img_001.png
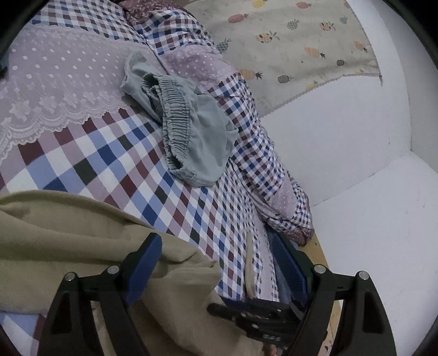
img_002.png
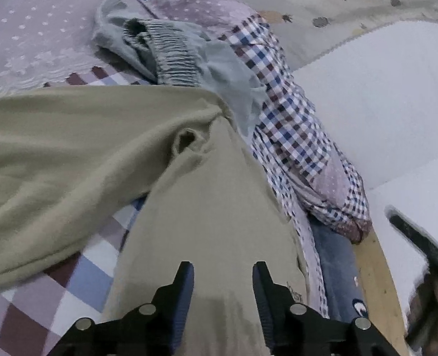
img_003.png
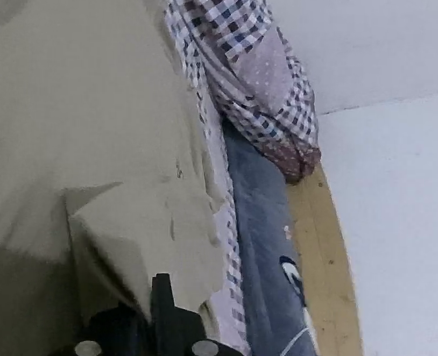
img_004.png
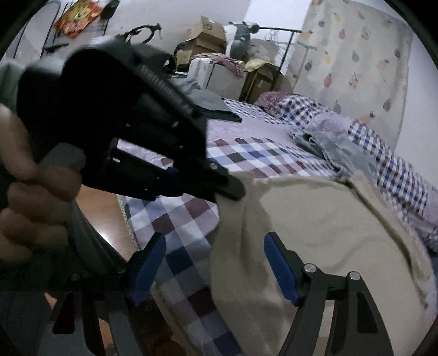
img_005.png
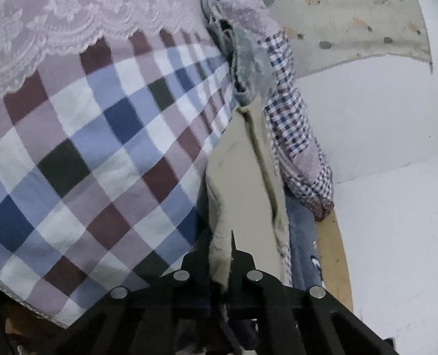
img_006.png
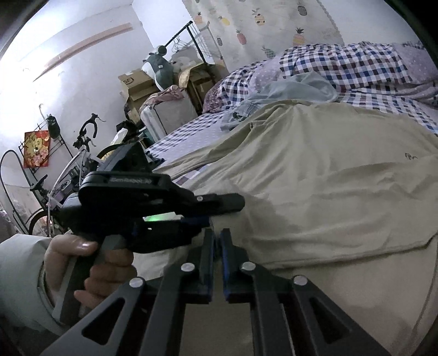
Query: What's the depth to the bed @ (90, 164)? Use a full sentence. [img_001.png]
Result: The z-distance from the camera to the bed @ (90, 164) is 14.5 centimetres.
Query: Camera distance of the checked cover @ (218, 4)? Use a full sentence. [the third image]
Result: The range from the camera to the checked cover @ (218, 4) is 75.6 centimetres.
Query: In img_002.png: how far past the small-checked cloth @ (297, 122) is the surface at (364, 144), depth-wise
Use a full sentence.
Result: Relative to the small-checked cloth @ (297, 122), the surface at (364, 144) is further back by 48.8 centimetres.
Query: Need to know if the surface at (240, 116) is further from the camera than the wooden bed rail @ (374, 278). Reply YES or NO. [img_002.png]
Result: NO.
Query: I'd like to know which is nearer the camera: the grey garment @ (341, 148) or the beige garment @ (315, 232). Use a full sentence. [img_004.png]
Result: Weighing the grey garment @ (341, 148) against the beige garment @ (315, 232) for camera distance, the nearer is the beige garment.
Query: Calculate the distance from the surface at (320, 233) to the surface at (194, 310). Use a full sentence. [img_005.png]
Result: Between the surface at (320, 233) and the surface at (194, 310), the distance is 158.4 centimetres.
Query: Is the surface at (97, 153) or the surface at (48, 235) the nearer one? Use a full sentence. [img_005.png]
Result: Measured from the camera, the closer of the surface at (97, 153) and the surface at (48, 235) is the surface at (48, 235).
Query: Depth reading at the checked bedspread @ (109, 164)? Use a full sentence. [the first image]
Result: The checked bedspread @ (109, 164) lies at roughly 17.4 centimetres from the camera.
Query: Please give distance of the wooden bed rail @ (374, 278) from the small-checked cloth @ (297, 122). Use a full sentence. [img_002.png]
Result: The wooden bed rail @ (374, 278) and the small-checked cloth @ (297, 122) sit about 101.2 centimetres from each other.
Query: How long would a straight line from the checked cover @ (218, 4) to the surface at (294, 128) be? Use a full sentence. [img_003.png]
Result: distance from the checked cover @ (218, 4) to the surface at (294, 128) is roughly 53.1 centimetres
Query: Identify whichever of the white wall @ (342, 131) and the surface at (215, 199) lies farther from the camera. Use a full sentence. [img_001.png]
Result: Of the pair the white wall @ (342, 131) and the surface at (215, 199), the one farther out is the white wall @ (342, 131).
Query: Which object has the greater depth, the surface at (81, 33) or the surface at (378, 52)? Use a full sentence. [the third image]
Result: Comparing the surface at (378, 52) and the surface at (81, 33), the more distant object is the surface at (378, 52).
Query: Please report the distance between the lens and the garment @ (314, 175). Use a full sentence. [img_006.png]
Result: The range from the camera to the garment @ (314, 175) is 20.8 centimetres.
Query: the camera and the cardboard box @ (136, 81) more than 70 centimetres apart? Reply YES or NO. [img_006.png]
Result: YES.
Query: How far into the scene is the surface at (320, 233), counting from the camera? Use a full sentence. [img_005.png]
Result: Looking through the camera, the surface at (320, 233) is about 138.1 centimetres away.
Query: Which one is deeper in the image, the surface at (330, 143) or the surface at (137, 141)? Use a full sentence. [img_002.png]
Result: Between the surface at (137, 141) and the surface at (330, 143), the greater distance from the camera belongs to the surface at (330, 143).
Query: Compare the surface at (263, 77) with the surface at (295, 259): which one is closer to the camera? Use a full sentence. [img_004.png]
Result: The nearer to the camera, of the surface at (263, 77) and the surface at (295, 259), is the surface at (295, 259).
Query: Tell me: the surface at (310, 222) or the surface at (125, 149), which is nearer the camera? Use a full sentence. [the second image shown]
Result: For the surface at (310, 222) versus the surface at (125, 149), closer to the camera is the surface at (125, 149).
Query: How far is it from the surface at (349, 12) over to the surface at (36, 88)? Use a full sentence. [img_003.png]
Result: The surface at (349, 12) and the surface at (36, 88) are 149.9 centimetres apart.
